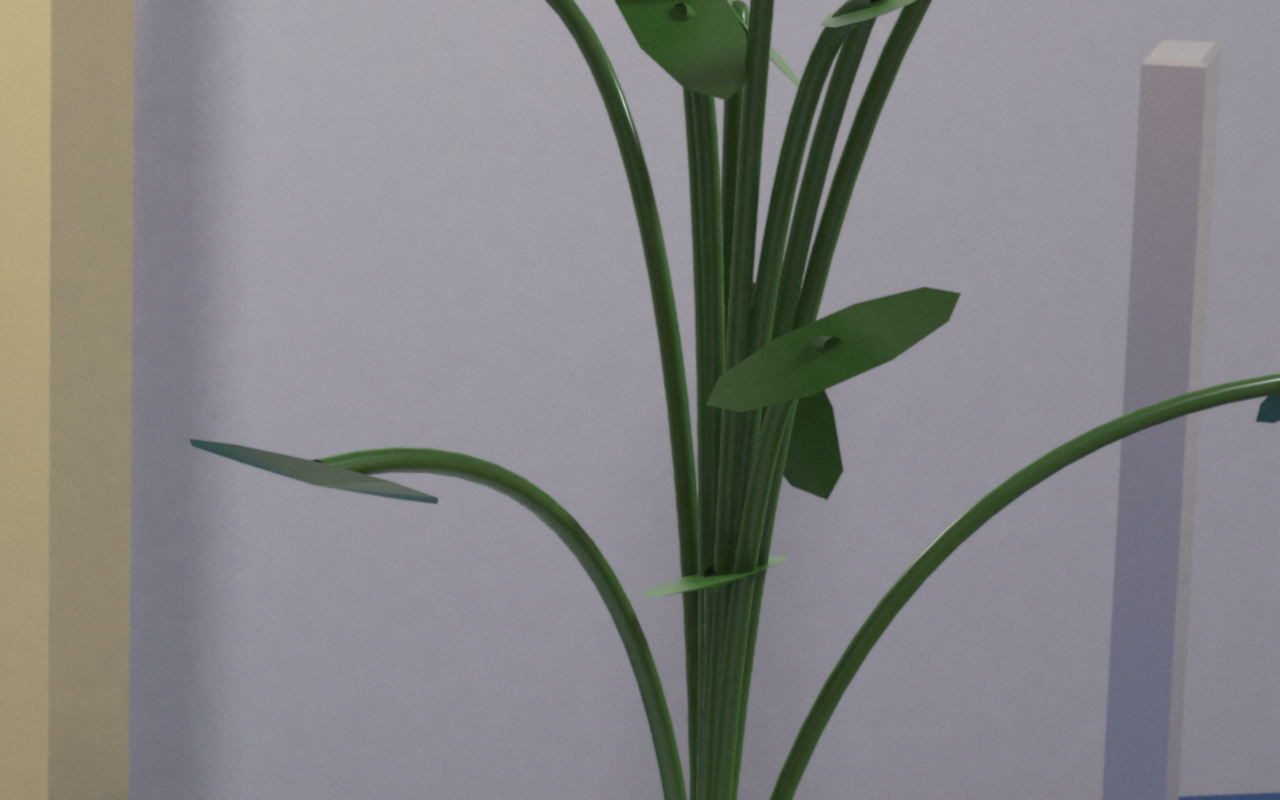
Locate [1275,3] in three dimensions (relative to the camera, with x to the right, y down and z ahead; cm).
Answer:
(59.7, -37.2, 390.4)

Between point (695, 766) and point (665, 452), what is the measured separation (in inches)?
122.37

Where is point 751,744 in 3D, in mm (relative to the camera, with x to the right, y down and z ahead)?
(105, 325, 3920)

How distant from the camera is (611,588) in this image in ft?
2.28

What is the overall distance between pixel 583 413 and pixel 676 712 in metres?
0.30

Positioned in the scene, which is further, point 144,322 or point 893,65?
point 144,322

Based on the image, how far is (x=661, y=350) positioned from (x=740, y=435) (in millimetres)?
27

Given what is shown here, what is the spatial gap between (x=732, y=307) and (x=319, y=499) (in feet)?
10.12

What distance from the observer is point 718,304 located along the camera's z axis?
71.5cm

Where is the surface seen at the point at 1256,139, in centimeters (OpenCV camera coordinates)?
(58.2, -24.6, 392.6)

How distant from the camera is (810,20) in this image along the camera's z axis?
3.80 m

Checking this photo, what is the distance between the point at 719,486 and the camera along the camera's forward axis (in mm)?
717

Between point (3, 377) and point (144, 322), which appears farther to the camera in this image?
point (144, 322)

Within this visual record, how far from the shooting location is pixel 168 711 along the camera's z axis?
3.78 metres

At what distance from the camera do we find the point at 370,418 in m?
3.77

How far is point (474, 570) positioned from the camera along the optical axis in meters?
3.82

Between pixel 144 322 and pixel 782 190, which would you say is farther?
pixel 144 322

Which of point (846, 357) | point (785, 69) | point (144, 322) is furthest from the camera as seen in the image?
point (144, 322)

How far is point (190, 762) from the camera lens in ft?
12.44

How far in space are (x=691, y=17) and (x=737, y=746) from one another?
13.0 centimetres

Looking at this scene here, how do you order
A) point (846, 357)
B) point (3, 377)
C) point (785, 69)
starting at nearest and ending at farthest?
point (846, 357), point (785, 69), point (3, 377)

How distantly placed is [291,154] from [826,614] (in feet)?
2.21

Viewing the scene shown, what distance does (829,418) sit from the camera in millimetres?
741
